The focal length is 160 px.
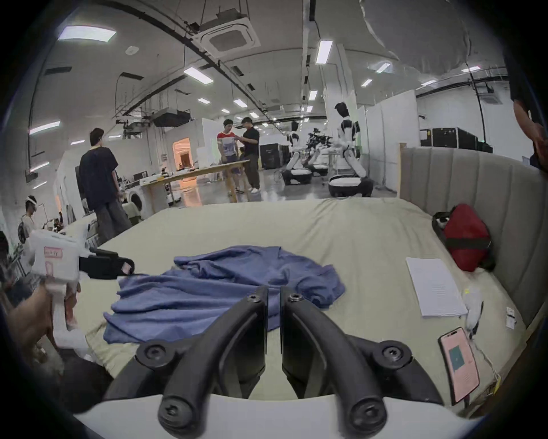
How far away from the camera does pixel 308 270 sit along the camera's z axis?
1.261ft

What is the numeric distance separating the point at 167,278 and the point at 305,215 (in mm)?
654

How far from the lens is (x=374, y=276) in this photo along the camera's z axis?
0.349m

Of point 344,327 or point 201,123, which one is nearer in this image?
point 344,327

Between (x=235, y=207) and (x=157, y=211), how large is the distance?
2298 mm

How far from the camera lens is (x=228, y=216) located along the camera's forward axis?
918mm

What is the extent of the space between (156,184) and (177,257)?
7.323 feet

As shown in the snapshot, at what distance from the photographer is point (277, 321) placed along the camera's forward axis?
27.9 cm

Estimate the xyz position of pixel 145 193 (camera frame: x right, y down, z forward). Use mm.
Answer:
(-2197, -447, 2188)

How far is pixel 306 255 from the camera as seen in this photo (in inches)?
18.91

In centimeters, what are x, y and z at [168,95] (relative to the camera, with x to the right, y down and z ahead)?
(-510.4, -601.0, 514.7)

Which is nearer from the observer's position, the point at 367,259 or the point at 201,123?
the point at 367,259

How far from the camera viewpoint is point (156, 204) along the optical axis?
7.939 feet

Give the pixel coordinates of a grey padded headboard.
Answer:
(475,184)

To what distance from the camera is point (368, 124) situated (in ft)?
9.632

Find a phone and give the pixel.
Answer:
[459, 364]

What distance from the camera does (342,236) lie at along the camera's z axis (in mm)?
553

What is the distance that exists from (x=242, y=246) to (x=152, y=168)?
8.452 m

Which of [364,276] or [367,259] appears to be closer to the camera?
[364,276]

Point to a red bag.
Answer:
(464, 235)
